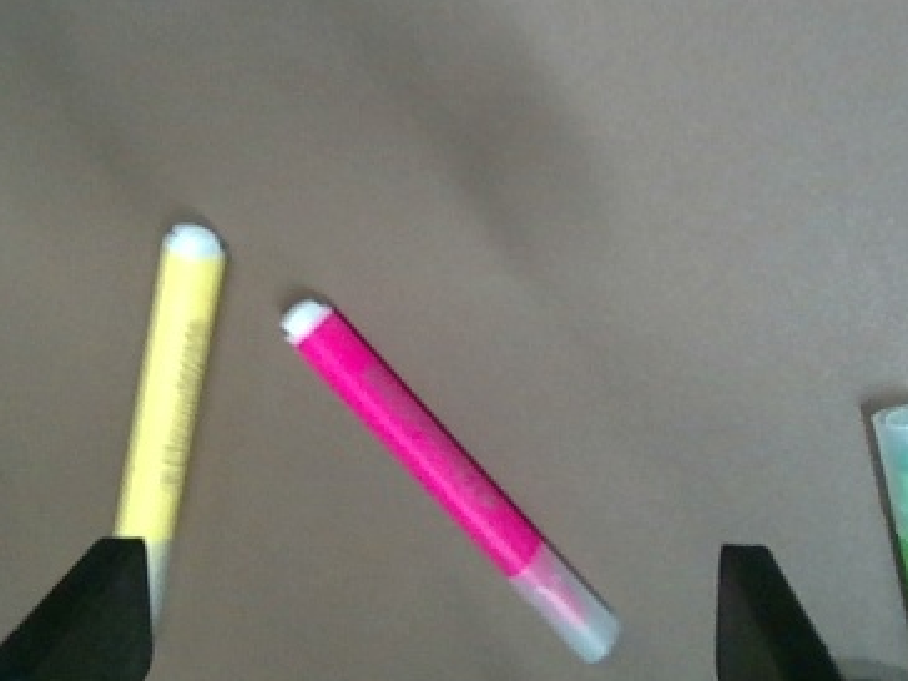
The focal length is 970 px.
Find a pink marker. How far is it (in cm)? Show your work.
Pixel: (325, 338)
Edge pixels: (296, 308), (609, 650)
Apparent size = sqrt((609 - 296)^2 + (650 - 308)^2) = 464 px
Physical size: about 13.6 cm
Distance = focal length * physical size / apparent size = 970 * 13.6 / 464 = 28.4 cm
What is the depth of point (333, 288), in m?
0.273
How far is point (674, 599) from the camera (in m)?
0.282
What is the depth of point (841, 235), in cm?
25.4
